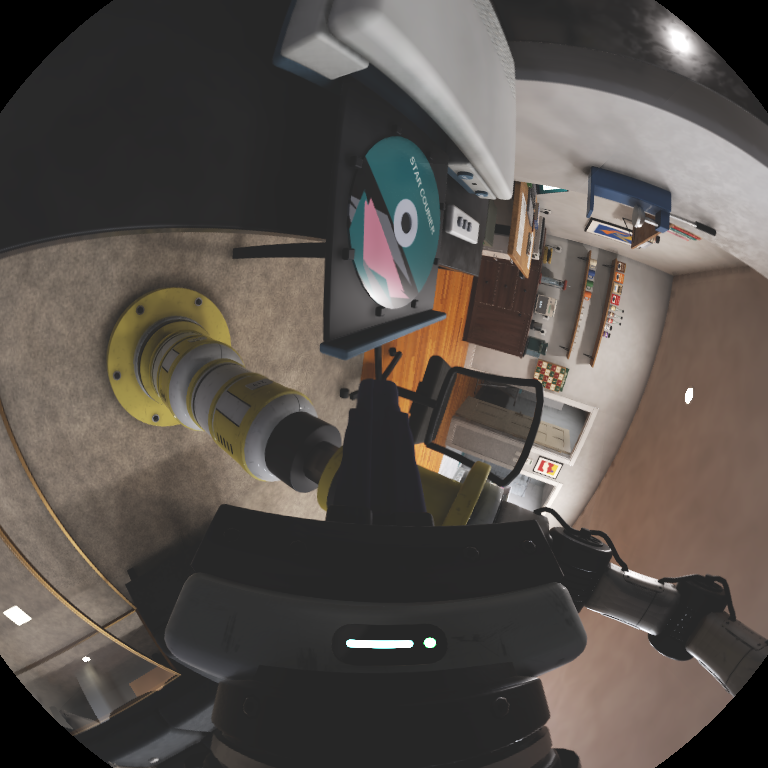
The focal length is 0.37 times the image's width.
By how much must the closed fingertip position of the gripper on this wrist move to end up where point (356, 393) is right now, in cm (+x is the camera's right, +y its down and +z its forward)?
(-14.3, 4.6, 133.9)

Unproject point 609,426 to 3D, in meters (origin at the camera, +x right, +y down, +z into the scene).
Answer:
(3.144, 0.593, 3.046)

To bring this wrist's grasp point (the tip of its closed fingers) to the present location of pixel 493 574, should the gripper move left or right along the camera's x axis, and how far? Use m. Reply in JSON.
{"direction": "right", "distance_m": 0.027}

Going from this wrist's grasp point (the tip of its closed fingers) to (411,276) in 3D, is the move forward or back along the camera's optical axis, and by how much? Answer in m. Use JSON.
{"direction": "forward", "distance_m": 0.026}

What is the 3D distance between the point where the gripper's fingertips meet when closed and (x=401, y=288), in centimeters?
7.5

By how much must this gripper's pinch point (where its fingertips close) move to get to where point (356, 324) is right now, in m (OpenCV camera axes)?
(-0.012, -0.039, -0.009)

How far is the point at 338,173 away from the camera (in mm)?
106

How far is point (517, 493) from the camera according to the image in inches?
276.93

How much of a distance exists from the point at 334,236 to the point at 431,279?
12.8cm

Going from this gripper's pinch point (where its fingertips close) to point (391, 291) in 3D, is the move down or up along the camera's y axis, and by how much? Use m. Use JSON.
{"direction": "up", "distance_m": 0.065}

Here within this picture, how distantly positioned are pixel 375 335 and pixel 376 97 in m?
0.144

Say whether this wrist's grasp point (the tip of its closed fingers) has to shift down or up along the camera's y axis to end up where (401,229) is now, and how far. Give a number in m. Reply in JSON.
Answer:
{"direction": "up", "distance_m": 0.104}

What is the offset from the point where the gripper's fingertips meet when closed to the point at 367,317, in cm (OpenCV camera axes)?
(-0.6, -4.5, -0.2)

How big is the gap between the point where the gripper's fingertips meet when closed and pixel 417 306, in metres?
0.083

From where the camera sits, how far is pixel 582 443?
10.852 feet

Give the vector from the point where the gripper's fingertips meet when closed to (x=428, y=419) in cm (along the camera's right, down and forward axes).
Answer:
(23.4, 17.8, 127.4)

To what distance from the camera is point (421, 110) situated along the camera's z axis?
0.143 metres

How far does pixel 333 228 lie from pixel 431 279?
0.425ft

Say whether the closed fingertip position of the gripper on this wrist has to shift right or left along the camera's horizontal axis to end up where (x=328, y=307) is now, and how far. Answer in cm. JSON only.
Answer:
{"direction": "left", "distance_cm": 2.3}

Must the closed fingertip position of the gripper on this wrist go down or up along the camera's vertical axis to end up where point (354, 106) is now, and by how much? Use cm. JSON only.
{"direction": "up", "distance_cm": 14.3}
